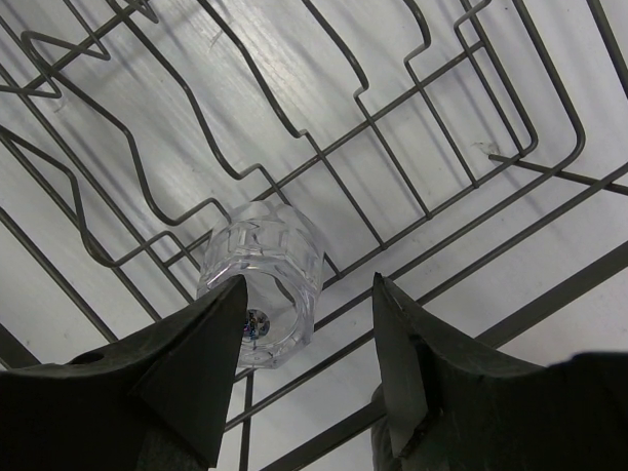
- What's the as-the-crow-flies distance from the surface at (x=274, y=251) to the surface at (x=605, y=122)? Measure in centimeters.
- 22.0 centimeters
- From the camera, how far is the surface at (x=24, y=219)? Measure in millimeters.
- 236 millimeters
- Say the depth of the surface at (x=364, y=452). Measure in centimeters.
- 28.5 centimeters
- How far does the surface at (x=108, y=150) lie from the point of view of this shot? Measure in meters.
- 0.229 meters
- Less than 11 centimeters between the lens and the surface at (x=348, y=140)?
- No
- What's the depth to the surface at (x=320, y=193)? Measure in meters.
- 0.239 meters
